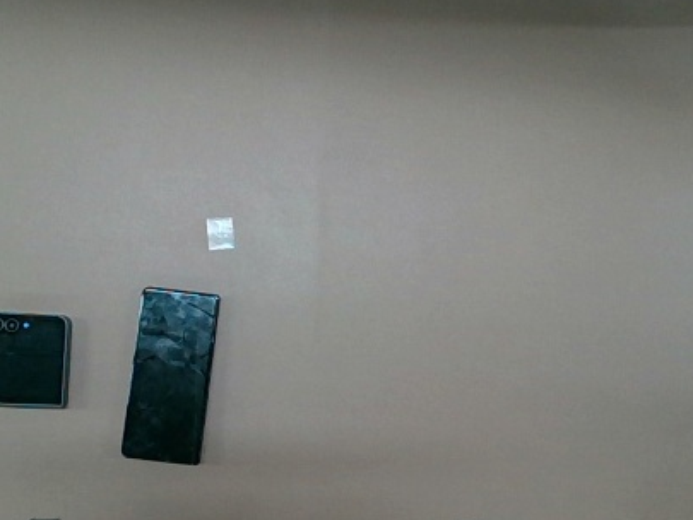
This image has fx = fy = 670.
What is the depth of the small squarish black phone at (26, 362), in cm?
60.4
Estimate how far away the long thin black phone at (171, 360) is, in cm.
61.5
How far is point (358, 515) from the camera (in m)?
0.626
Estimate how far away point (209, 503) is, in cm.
61.5
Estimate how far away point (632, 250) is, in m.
0.655
